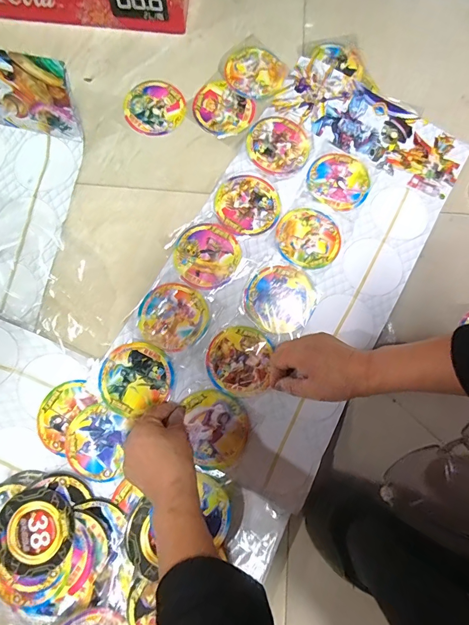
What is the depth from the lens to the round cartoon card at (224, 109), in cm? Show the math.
Edges: (196, 93), (248, 127)
Actual size across the line of sight ≈ 9.8 cm
Size in the image = sqrt((248 - 196)^2 + (127 - 93)^2) = 62 px
Focal length ≈ 360 px
Depth = focal length * actual size / size in the image = 360 * 9.8 / 62 = 56.9 cm
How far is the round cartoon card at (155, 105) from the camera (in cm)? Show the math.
Edges: (123, 108), (186, 108)
Actual size across the line of sight ≈ 10.1 cm
Size in the image = 186 - 123 = 63 px
Depth = focal length * actual size / size in the image = 360 * 10.1 / 63 = 57.7 cm
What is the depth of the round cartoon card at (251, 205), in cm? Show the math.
Edges: (213, 206), (281, 206)
Actual size across the line of sight ≈ 10.1 cm
Size in the image = 281 - 213 = 68 px
Depth = focal length * actual size / size in the image = 360 * 10.1 / 68 = 53.5 cm
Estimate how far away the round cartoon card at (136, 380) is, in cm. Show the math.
Edges: (135, 341), (135, 417)
Actual size across the line of sight ≈ 10.2 cm
Size in the image = 417 - 341 = 76 px
Depth = focal length * actual size / size in the image = 360 * 10.2 / 76 = 48.3 cm
